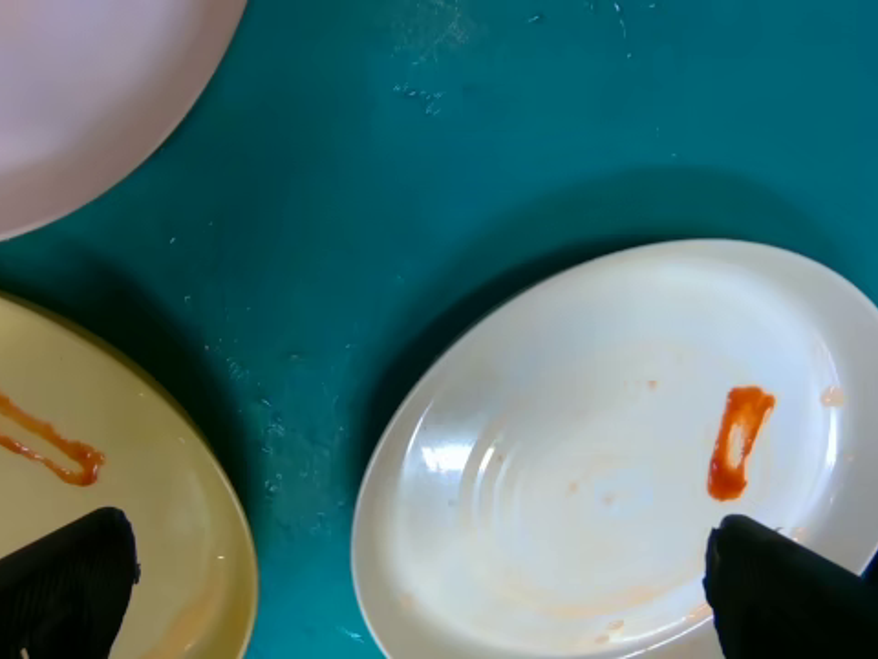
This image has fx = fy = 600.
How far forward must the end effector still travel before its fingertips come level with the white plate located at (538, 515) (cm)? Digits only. 8.4
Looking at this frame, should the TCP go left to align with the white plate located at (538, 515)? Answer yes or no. No.
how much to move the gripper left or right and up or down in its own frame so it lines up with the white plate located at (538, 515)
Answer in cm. 4.1 to the right and 7.3 down
